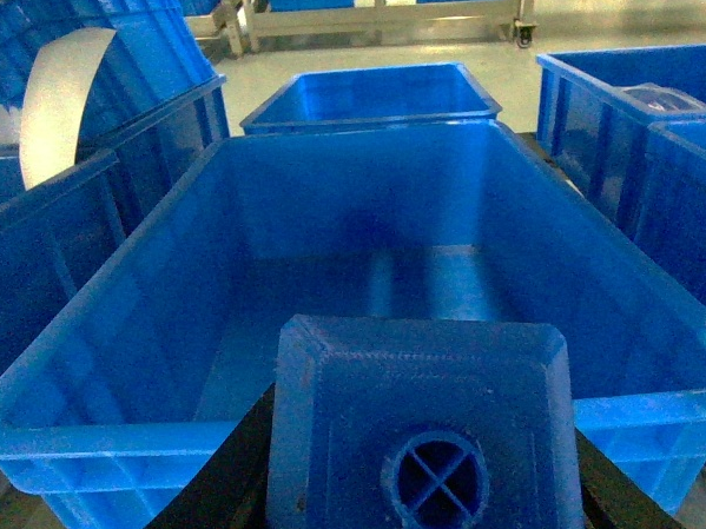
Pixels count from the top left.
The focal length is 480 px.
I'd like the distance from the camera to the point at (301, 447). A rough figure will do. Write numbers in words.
six centimetres
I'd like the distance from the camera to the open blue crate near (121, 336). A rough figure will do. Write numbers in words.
twenty-nine centimetres
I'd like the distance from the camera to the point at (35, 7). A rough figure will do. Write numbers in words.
fifty-five centimetres
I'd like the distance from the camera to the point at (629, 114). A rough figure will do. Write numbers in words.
fifty-four centimetres
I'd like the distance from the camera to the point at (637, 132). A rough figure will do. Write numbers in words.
fifty-two centimetres
